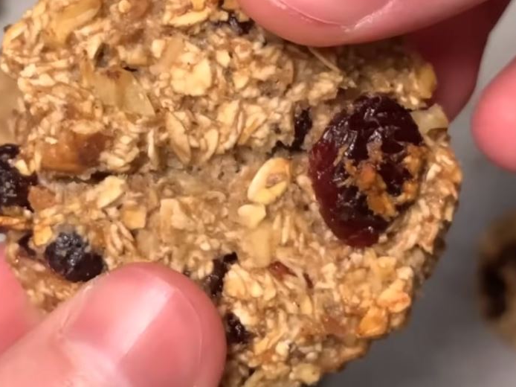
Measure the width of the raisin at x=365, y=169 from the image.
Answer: 1.2 cm
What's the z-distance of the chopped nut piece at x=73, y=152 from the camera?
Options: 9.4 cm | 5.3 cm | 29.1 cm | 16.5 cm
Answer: 16.5 cm
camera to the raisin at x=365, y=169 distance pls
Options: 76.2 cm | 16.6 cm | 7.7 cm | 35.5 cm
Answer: 16.6 cm
